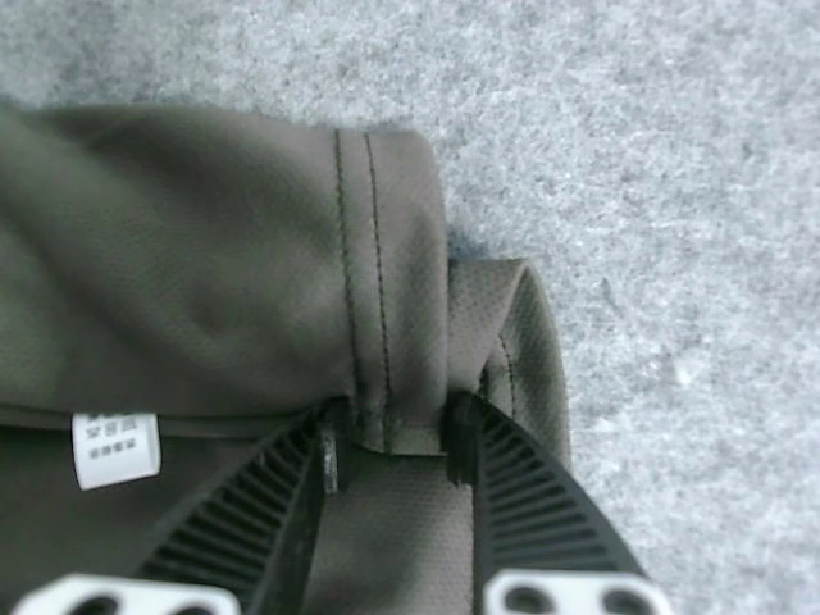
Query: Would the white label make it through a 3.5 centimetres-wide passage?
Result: Yes.
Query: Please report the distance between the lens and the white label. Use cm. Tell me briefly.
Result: 11.5 centimetres, roughly.
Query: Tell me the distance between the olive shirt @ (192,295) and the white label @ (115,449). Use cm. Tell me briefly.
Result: That's roughly 3.4 centimetres.
